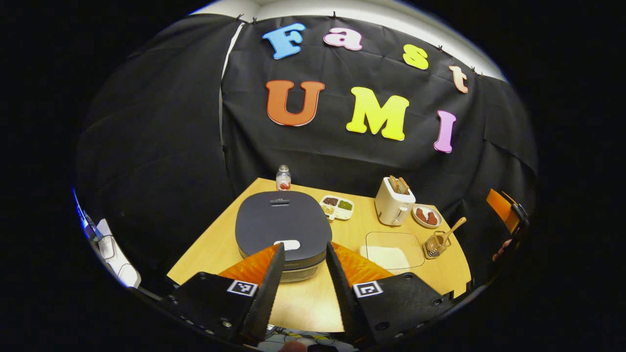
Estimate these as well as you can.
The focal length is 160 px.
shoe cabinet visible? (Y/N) N.
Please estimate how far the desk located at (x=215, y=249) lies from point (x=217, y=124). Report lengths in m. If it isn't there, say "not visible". About 0.762 m.
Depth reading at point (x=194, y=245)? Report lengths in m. About 0.363 m.
